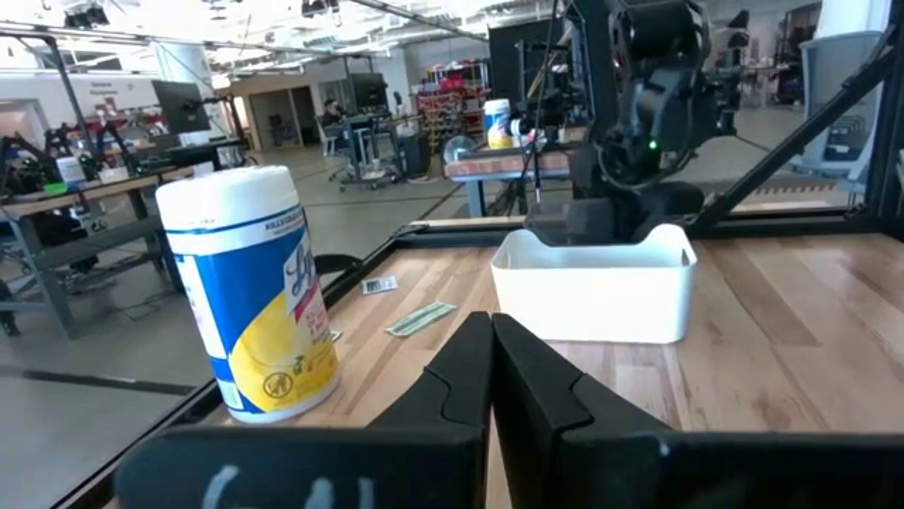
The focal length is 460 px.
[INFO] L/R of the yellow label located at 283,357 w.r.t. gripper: left
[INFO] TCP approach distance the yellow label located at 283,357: 0.232 meters
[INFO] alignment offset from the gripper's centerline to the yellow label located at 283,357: 0.155 meters left, then 0.151 meters down
